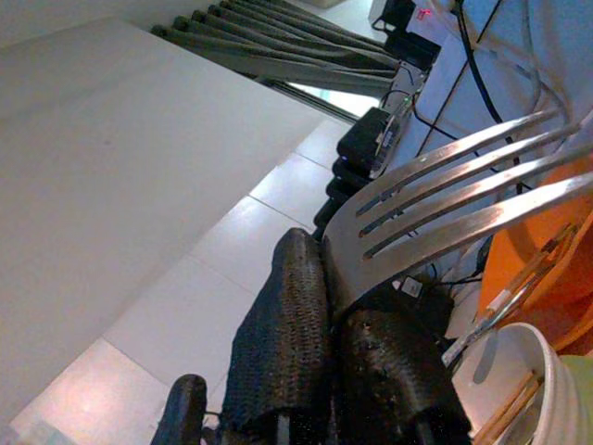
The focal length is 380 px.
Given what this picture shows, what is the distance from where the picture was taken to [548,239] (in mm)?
410

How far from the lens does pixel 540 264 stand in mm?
373

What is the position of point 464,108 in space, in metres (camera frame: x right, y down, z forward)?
(0.236, -0.151, 0.511)

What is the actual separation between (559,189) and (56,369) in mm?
1023

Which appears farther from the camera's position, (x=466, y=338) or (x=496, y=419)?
(x=466, y=338)

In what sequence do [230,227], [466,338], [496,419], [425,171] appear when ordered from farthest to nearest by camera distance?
[230,227], [466,338], [496,419], [425,171]

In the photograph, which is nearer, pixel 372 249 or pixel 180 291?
pixel 372 249

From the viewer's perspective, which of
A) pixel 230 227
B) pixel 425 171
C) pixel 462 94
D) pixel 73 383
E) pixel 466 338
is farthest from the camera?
pixel 230 227

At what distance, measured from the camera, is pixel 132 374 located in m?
0.834

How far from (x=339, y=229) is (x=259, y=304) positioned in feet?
0.092

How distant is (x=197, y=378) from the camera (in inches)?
5.36

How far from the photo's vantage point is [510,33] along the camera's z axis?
43.6 cm

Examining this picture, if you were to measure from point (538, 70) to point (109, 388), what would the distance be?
3.212 feet

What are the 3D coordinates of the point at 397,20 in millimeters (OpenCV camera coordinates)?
(150, -288, 539)

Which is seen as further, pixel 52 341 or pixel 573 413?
pixel 52 341

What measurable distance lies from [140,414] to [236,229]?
51.7 centimetres

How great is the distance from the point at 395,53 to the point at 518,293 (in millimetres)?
397

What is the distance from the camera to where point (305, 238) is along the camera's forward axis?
0.277ft

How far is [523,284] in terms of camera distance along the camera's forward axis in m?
0.368

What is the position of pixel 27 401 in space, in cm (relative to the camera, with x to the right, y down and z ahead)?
(-57.6, 39.9, 78.7)

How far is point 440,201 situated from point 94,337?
984 millimetres

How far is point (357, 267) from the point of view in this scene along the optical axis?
0.232 feet

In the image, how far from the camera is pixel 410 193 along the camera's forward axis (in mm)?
84
